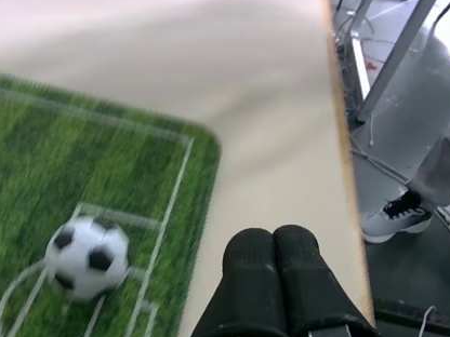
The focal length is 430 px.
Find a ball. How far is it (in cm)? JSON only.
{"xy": [87, 266], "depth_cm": 12.4}
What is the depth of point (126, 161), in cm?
17.3
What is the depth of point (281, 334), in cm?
6.4
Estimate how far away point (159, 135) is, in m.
0.186
